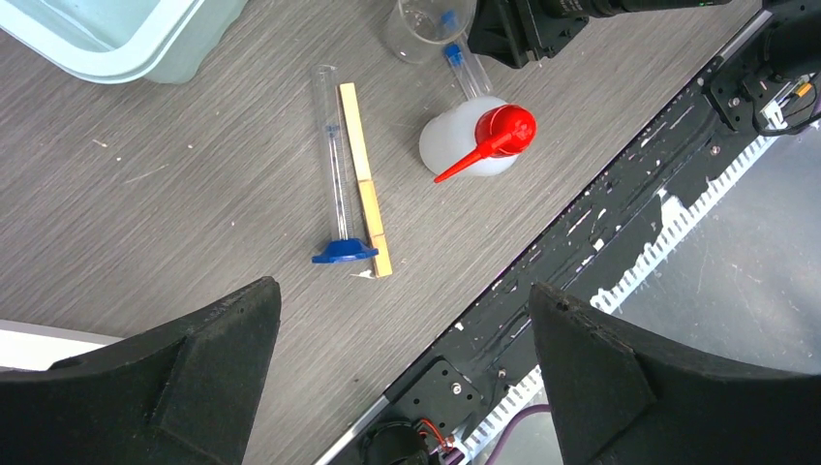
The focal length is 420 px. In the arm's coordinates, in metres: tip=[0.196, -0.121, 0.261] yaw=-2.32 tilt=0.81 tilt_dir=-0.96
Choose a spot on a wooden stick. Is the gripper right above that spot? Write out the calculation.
Wooden stick: at (383, 270)
Spot straight below the gripper: (351, 234)
Offset right in the picture: about 0.030 m
Offset up in the picture: about -0.035 m
Picture right, in the arm's axes = (cos(yaw), sin(yaw)) = (cos(-2.32), sin(-2.32)) = (-0.681, -0.732)
Picture up, in the arm's axes = (-sin(yaw), cos(yaw)) = (0.732, -0.681)
Move = offset right * picture right + offset up * picture up = 0.030 * (-0.681, -0.732) + (-0.035) * (0.732, -0.681) = (-0.046, 0.002) m
Target = tip + move = (0.196, -0.121) + (-0.046, 0.002) = (0.150, -0.119) m
Distance to move = sqrt((-0.046)^2 + 0.002^2) = 0.046 m
Lined up (within 0.02 m)? 0.046 >= 0.02, so no
